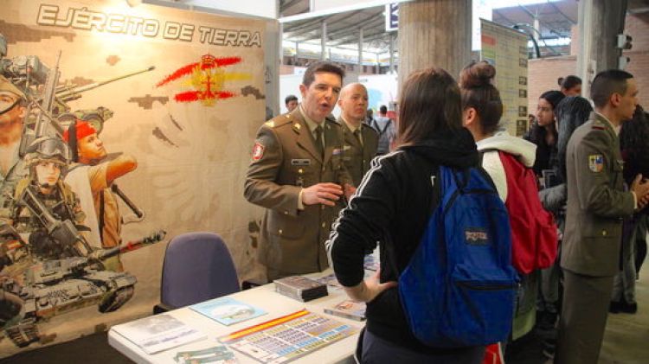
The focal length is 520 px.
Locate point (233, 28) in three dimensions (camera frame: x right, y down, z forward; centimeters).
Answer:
(-66, -111, 373)

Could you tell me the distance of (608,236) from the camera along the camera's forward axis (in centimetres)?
244

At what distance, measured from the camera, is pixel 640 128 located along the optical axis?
3266 mm

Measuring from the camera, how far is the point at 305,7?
485 centimetres

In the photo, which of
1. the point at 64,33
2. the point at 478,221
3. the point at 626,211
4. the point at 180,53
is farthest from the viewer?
the point at 180,53

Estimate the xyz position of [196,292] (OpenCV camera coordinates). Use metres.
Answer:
(-0.60, 0.52, 2.45)

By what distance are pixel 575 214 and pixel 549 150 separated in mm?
1435

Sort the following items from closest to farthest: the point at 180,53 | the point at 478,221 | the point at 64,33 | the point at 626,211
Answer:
the point at 478,221
the point at 626,211
the point at 64,33
the point at 180,53

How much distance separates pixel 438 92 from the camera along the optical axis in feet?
4.25

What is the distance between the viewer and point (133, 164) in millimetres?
3285

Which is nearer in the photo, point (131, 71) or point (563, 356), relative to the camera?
point (563, 356)

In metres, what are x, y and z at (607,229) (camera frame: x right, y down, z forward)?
(1.33, 0.22, 2.44)

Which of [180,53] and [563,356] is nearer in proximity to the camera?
[563,356]

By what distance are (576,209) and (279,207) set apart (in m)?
1.43

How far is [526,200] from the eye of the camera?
1949 millimetres

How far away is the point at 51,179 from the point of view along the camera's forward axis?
2.93m

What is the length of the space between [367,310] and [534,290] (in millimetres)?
1183

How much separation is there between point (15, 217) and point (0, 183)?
0.65 feet

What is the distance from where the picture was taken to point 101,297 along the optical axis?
3215 millimetres

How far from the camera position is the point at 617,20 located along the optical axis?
271 inches

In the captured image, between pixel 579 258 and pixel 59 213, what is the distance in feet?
9.17

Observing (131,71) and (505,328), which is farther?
(131,71)

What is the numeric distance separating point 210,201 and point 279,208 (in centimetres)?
162
